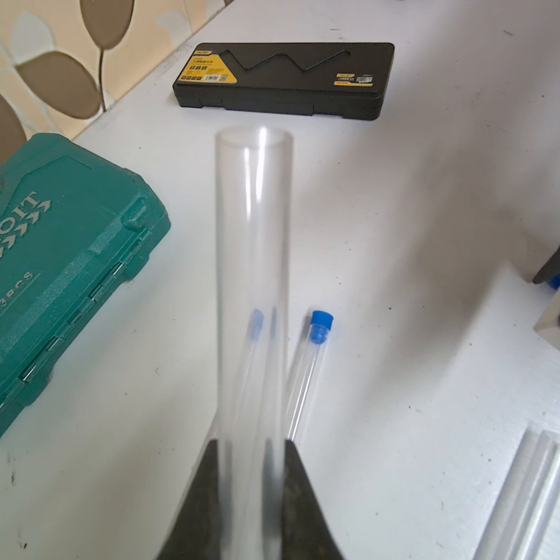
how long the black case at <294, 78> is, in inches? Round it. About 9in
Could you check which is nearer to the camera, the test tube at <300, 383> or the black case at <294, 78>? The test tube
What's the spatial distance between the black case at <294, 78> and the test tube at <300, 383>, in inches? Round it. About 12in
